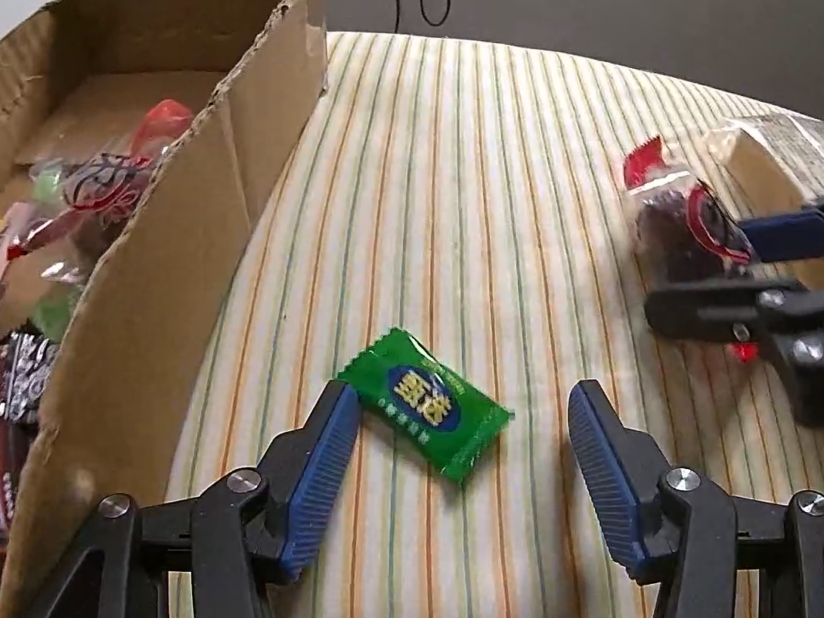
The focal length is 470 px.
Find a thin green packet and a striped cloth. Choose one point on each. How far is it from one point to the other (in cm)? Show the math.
Thin green packet: pixel (398, 380), depth ≈ 12.0 cm
Striped cloth: pixel (444, 199), depth ≈ 16.7 cm
Difference across the image ≈ 5.5 cm
Depth difference = 16.7 - 12.0 = 4.7 cm
Total distance = √(difference across the image² + depth difference²) = √(5.5² + 4.7²) = 7.2 cm
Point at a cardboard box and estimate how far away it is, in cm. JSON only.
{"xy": [227, 38], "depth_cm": 18.3}
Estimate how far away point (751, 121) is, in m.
0.189
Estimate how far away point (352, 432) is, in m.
0.110
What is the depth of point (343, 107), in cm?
19.3
